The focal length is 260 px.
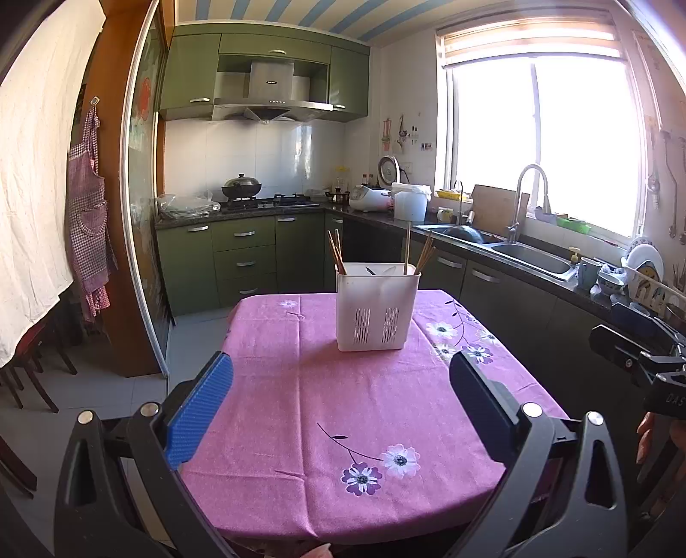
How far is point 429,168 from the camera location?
1.70 m

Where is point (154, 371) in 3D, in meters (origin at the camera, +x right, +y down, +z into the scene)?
(-1.080, 0.526, 1.189)

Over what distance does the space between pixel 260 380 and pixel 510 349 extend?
34.67 inches

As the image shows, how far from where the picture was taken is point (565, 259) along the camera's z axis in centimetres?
93.9

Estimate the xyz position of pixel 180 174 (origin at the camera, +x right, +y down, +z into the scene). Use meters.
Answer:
(-1.352, -0.901, 1.799)

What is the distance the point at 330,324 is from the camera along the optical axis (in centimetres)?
58.1

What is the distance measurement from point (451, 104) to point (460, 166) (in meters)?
0.49

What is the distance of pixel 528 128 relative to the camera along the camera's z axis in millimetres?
1064

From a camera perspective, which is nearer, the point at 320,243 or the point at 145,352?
the point at 145,352

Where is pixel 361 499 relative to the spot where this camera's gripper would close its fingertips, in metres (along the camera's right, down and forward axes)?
(0.024, 0.212, 0.091)

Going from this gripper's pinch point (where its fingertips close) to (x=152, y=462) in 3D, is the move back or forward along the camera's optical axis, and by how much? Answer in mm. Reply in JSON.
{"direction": "back", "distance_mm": 86}

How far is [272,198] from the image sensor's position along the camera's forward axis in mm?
2266

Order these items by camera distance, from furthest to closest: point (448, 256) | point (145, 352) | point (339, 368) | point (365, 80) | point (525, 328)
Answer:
point (365, 80), point (145, 352), point (448, 256), point (525, 328), point (339, 368)

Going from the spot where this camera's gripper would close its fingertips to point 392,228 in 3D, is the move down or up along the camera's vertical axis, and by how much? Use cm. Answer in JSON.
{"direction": "up", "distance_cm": 30.7}

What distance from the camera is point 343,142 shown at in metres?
2.43

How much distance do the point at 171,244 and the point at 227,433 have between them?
164.5 centimetres

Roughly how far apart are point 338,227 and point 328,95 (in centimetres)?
116.0

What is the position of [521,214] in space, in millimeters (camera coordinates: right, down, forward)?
(950, -349, 1121)

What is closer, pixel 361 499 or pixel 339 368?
pixel 361 499

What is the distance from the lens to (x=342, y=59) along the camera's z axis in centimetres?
169.7

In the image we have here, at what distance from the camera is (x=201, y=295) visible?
176.5 cm

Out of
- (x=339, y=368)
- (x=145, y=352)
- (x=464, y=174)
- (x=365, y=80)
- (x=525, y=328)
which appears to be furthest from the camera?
(x=365, y=80)

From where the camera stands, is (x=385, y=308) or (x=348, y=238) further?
(x=348, y=238)

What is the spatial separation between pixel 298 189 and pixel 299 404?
2.31 m

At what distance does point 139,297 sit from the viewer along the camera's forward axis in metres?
1.03

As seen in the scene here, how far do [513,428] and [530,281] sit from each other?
0.88m

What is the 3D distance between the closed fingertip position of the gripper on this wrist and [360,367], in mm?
341
